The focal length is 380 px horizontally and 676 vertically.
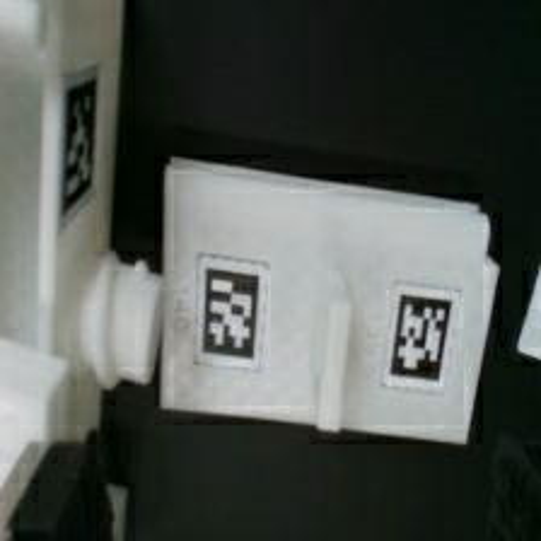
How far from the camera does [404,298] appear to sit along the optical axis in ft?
0.481

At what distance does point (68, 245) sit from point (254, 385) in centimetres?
7.2

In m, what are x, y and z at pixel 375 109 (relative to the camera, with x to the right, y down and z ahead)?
(0.038, -0.033, 0.144)

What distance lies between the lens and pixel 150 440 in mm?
169

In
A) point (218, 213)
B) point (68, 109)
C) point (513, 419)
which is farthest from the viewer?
point (513, 419)

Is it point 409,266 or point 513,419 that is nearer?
point 409,266

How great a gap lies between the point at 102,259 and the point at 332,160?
0.083m

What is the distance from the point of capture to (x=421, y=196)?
149 millimetres

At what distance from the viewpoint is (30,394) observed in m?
0.099

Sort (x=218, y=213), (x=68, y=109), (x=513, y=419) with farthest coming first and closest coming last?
(x=513, y=419) > (x=218, y=213) > (x=68, y=109)

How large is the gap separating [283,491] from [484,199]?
0.365 feet

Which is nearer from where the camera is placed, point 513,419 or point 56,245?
point 56,245

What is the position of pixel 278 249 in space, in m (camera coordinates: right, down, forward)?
(0.002, -0.003, 0.141)

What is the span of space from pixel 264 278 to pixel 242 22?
52 millimetres

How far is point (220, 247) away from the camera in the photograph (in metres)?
0.140

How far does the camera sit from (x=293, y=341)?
0.148 m

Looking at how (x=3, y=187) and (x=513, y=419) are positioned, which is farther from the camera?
(x=513, y=419)

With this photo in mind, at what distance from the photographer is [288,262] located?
0.467 ft

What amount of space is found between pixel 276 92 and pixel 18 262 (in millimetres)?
106

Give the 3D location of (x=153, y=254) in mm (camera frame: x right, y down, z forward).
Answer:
(-48, -3, 152)

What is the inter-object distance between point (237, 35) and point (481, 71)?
0.297 ft

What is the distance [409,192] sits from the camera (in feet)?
0.494

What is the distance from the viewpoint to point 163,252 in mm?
140
